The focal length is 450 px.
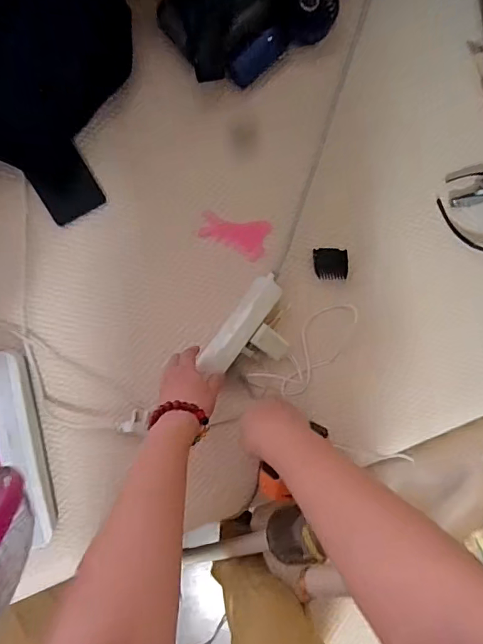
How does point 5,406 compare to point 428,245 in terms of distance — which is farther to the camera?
point 428,245

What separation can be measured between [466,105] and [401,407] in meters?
0.474

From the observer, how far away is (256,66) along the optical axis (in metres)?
0.650

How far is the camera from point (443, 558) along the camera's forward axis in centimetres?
27.5

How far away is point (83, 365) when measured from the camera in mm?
648

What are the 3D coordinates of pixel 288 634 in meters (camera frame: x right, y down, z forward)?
(0.063, 0.424, 0.616)

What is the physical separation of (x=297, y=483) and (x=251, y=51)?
0.580 metres

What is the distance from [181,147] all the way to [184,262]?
0.165 metres

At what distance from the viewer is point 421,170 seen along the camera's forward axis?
681mm

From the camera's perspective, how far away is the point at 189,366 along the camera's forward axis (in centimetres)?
54.1

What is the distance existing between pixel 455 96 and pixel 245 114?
0.318m

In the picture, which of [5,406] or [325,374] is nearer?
[5,406]

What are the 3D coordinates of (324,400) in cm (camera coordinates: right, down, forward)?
(12.5, 11.7, 68.3)

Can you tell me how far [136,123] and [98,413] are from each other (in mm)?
411

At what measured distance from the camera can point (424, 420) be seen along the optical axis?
73.7cm

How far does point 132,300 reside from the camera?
26.32 inches

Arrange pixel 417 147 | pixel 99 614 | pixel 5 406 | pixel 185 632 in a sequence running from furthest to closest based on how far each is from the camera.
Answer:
pixel 185 632
pixel 417 147
pixel 5 406
pixel 99 614

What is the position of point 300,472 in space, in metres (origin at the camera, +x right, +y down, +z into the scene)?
(0.047, 0.121, 0.366)

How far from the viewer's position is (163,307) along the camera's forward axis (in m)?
0.678

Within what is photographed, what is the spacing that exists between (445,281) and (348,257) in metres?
0.175

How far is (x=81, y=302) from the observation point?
0.653 meters

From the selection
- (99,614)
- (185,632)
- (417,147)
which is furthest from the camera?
(185,632)

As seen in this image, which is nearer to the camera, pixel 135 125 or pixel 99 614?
pixel 99 614
